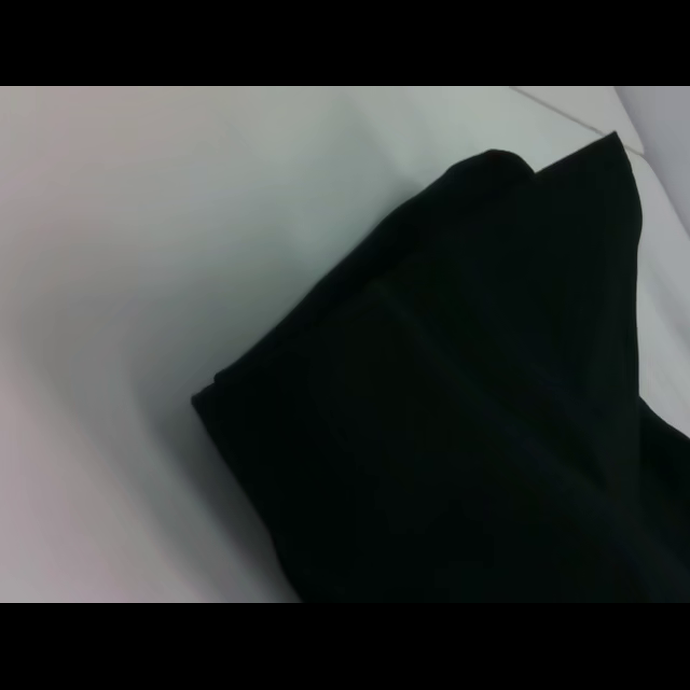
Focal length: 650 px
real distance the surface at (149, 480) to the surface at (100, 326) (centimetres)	4.4
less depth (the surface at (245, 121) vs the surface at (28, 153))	surface at (28, 153)
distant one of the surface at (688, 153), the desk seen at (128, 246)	surface at (688, 153)
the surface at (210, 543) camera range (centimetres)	17.8
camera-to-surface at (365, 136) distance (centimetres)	33.3
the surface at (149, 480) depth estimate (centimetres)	17.3
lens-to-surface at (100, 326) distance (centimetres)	18.1
